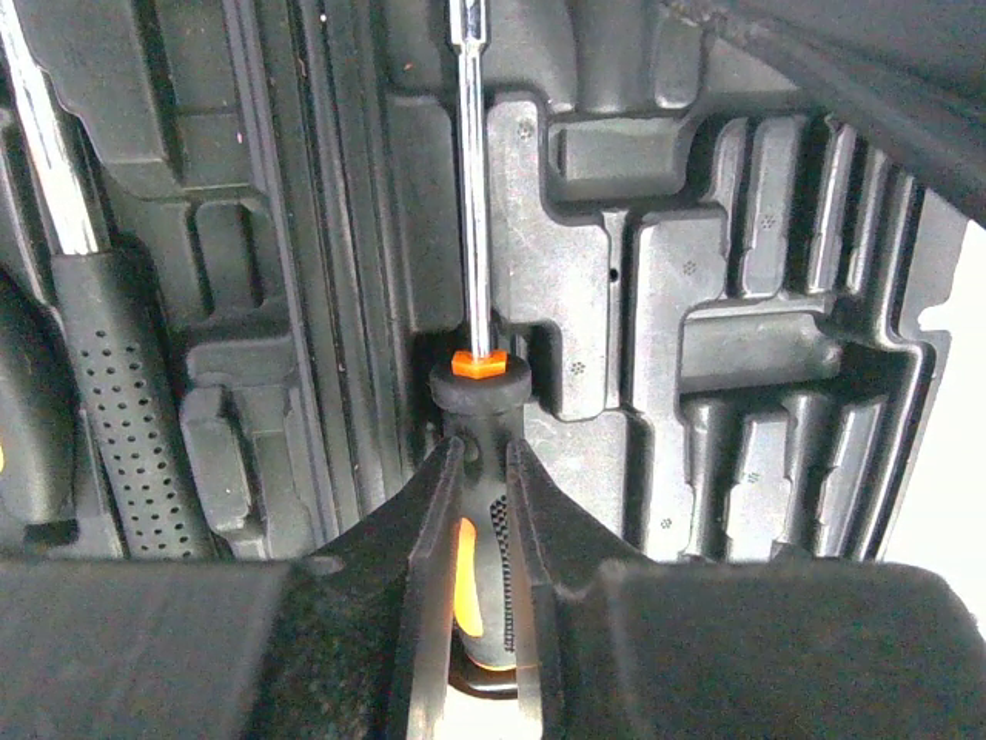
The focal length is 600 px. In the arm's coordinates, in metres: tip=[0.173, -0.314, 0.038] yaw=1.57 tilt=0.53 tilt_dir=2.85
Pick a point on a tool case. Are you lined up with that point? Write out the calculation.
Tool case: at (720, 262)
Spot straight below the gripper: (481, 452)
Gap right in the image ≈ 0.058 m
Gap up in the image ≈ 0.045 m
Image right, in the arm's axes = (cos(yaw), sin(yaw)) = (cos(1.57), sin(1.57)) = (0.001, 1.000)
Image up, in the arm's axes = (-sin(yaw), cos(yaw)) = (-1.000, 0.001)
Move = gap right × image right + gap up × image up = 0.058 × (0.001, 1.000) + 0.045 × (-1.000, 0.001) = (-0.045, 0.058) m
Goal = tip + move = (0.173, -0.314) + (-0.045, 0.058) = (0.128, -0.256) m
Distance to move = √((-0.045)² + 0.058²) = 0.073 m
Lined up (within 0.02 m)? 0.073 ≥ 0.02, so no
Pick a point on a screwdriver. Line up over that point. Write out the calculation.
Screwdriver: at (100, 281)
Spot straight below the gripper: (481, 452)
Gap right in the image ≈ -0.080 m
Gap up in the image ≈ 0.044 m
Image right, in the arm's axes = (cos(yaw), sin(yaw)) = (cos(1.57), sin(1.57)) = (0.001, 1.000)
Image up, in the arm's axes = (-sin(yaw), cos(yaw)) = (-1.000, 0.001)
Move = gap right × image right + gap up × image up = -0.080 × (0.001, 1.000) + 0.044 × (-1.000, 0.001) = (-0.044, -0.080) m
Goal = tip + move = (0.173, -0.314) + (-0.044, -0.080) = (0.129, -0.394) m
Distance to move = √((-0.044)² + (-0.080)²) = 0.091 m
Lined up already (within 0.02 m)? 0.091 ≥ 0.02, so no
